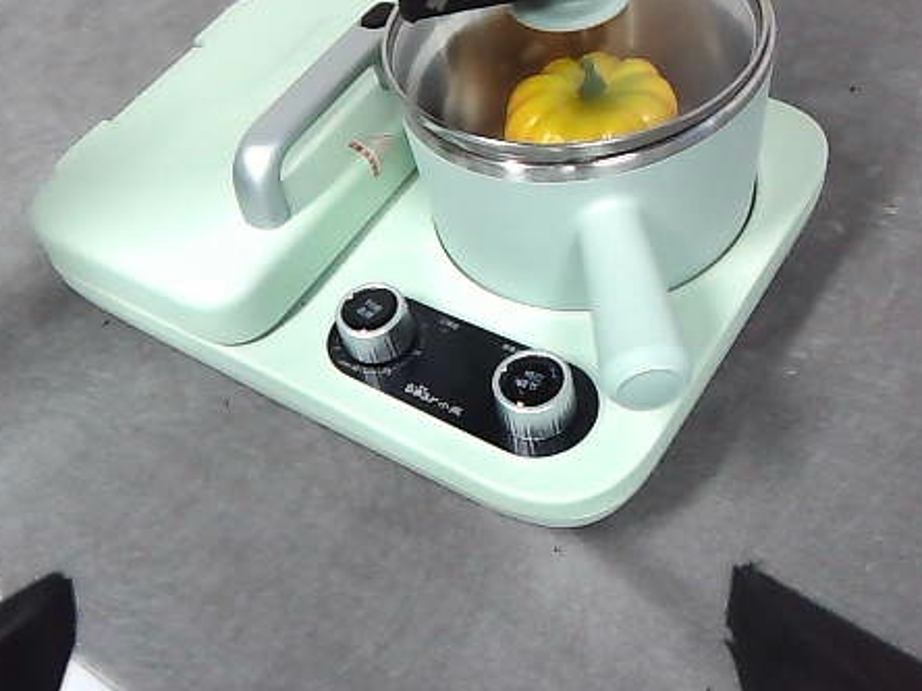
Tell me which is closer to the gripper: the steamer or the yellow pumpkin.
The steamer.
